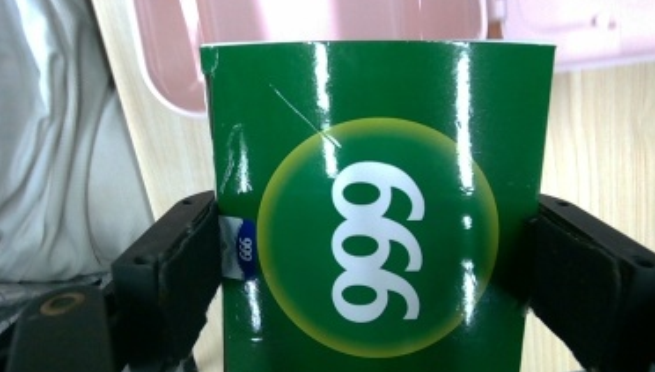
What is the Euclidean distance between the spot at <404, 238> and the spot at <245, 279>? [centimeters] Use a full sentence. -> The spot at <404, 238> and the spot at <245, 279> sit about 3.2 centimeters from each other.
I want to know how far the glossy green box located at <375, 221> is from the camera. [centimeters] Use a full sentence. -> Relative to the camera, the glossy green box located at <375, 221> sits at a depth of 7.1 centimeters.
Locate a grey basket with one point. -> I don't see any grey basket in this image.
